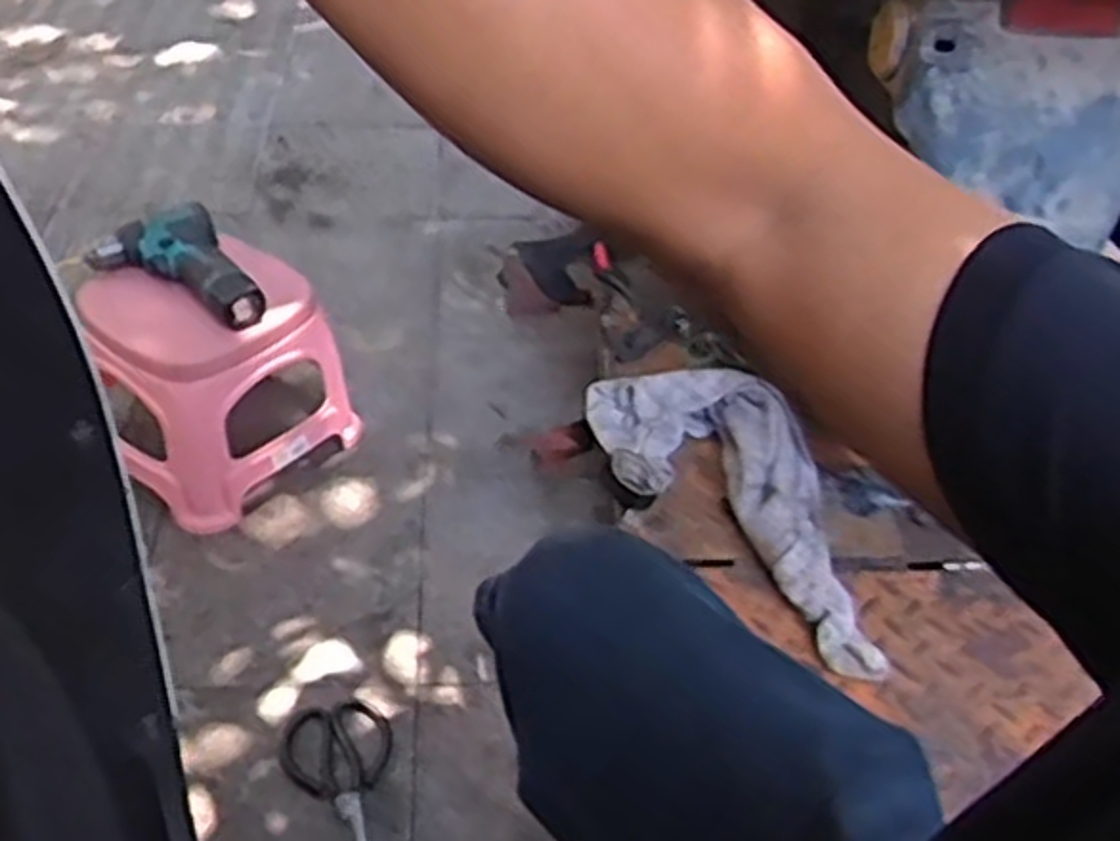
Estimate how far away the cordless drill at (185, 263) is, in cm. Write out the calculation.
Opposite edges: (93, 248), (260, 320)
True span ≈ 19.9 cm
Span in the image = √((260 − 93)² + (320 − 248)²) = 182 px
Focal length ≈ 1140 px
Distance = focal length × true span ÷ span in the image = 1140 × 19.9 ÷ 182 = 124.6 cm
